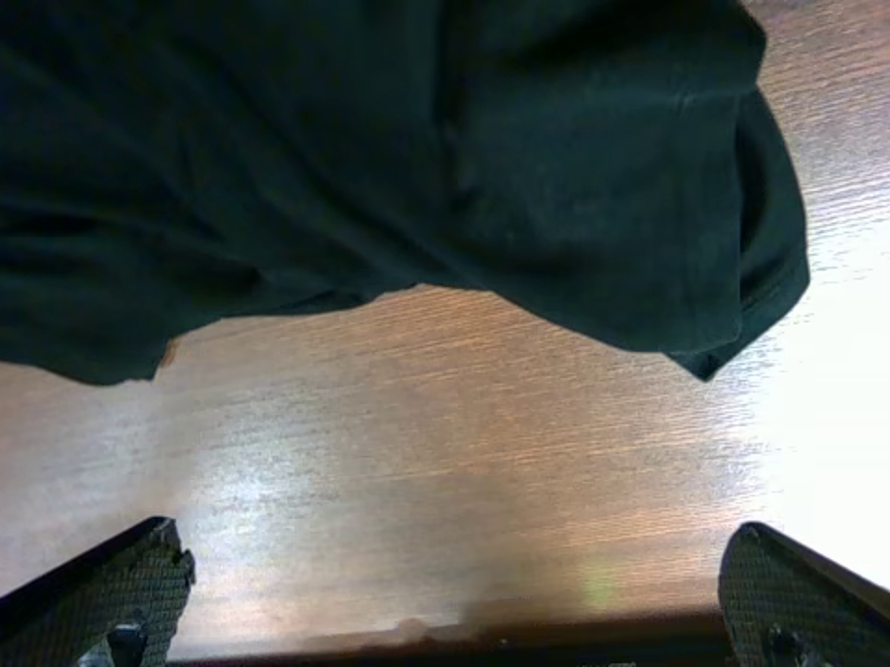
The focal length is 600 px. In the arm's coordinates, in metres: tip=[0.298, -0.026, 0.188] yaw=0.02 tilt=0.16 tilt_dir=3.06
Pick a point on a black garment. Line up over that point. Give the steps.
Black garment: pixel (158, 167)
Going straight down, the gripper lands at: (521, 243)
Offset right in the image: about -0.169 m
Offset up in the image: about 0.028 m
Image right, in the arm's axes = (cos(yaw), sin(yaw)) = (cos(0.02), sin(0.02)) = (1.000, 0.020)
Image up, in the arm's axes = (-sin(yaw), cos(yaw)) = (-0.020, 1.000)
Move = offset right * image right + offset up * image up = -0.169 * (1.000, 0.020) + 0.028 * (-0.020, 1.000) = (-0.170, 0.025) m
Target = tip + move = (0.298, -0.026) + (-0.170, 0.025) = (0.128, -0.001) m
Distance to move = sqrt((-0.170)^2 + 0.025^2) = 0.172 m
Lined up before moving (within 0.02 m)? 0.172 >= 0.02, so no
